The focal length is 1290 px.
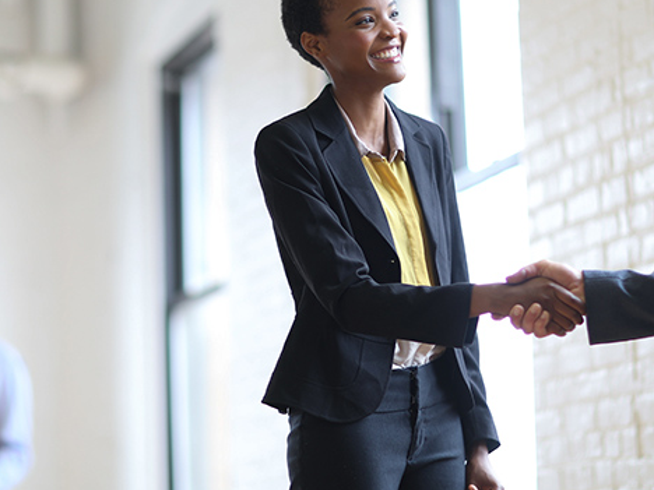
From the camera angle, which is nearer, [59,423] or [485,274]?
[485,274]

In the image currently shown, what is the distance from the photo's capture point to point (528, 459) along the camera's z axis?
13.6 ft

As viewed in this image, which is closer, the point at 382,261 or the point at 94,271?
the point at 382,261

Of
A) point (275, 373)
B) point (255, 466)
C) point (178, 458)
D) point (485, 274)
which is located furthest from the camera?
point (178, 458)

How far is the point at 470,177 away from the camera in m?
4.39

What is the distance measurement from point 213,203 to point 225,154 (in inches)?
30.8

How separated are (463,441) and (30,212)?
625cm

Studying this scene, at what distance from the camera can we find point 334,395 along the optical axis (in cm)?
204

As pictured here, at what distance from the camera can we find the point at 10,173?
8.06m

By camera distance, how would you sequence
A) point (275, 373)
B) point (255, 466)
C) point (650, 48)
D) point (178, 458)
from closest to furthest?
point (275, 373) < point (650, 48) < point (255, 466) < point (178, 458)

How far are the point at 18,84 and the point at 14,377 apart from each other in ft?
9.47

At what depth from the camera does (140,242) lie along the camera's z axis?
7299 millimetres

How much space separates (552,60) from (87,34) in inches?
195

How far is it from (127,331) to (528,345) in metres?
3.69

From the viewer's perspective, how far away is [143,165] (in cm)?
727

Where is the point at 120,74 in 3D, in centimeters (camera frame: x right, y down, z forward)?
(-123, -101, 764)

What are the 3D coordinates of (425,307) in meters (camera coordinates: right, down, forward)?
(0.16, 0.10, 2.06)

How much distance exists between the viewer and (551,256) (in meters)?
3.67

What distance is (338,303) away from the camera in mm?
2061

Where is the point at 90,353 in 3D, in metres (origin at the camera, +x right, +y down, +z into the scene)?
(-1.42, 0.65, 7.75)

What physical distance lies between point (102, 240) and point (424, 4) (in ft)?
11.1

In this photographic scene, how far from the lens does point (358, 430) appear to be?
6.69ft

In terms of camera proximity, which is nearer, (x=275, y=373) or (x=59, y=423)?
(x=275, y=373)
